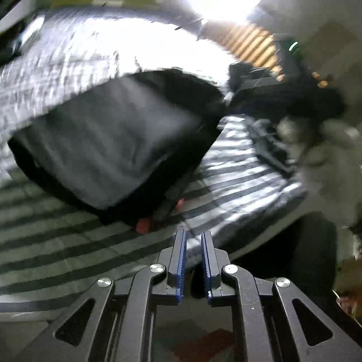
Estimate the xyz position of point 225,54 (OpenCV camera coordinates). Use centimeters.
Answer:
(23.0, -71.9, 75.6)

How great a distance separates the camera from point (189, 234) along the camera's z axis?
0.640 feet

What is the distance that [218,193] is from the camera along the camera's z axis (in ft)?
0.830

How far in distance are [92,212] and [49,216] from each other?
5.1 cm

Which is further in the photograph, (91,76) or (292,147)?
(91,76)

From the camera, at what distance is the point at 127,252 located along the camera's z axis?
6.33 inches

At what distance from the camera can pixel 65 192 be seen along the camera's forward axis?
0.158 meters

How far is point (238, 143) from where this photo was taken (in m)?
0.345

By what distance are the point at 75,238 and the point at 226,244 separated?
18.4 cm

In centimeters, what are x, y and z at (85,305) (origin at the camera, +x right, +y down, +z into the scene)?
(-4.2, 5.2, 5.1)

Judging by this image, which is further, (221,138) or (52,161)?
(221,138)

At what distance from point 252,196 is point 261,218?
0.045m

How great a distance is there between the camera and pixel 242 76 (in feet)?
1.489

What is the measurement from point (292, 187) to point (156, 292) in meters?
0.392

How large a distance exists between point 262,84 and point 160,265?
0.217 metres

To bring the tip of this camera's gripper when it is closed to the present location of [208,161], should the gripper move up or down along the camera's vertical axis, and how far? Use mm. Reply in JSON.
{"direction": "up", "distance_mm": 74}

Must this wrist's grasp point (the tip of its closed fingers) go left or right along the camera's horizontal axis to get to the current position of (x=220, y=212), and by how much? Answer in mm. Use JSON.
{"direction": "right", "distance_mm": 45}

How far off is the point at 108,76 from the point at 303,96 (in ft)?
1.090

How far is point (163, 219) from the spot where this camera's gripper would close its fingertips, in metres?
0.070

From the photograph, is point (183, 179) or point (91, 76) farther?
point (91, 76)

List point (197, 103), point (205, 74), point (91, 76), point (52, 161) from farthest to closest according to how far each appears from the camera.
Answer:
1. point (205, 74)
2. point (91, 76)
3. point (197, 103)
4. point (52, 161)

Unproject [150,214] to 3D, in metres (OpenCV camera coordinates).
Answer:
(-0.034, 0.037, 0.184)

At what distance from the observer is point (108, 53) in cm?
31.5

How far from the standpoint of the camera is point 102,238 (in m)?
0.156

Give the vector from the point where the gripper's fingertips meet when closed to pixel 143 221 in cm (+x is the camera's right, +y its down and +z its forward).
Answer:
(-5.0, 0.2, 5.1)

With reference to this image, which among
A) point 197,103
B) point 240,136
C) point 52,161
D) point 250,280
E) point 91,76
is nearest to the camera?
point 250,280

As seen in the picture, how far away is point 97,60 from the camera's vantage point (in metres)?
0.288
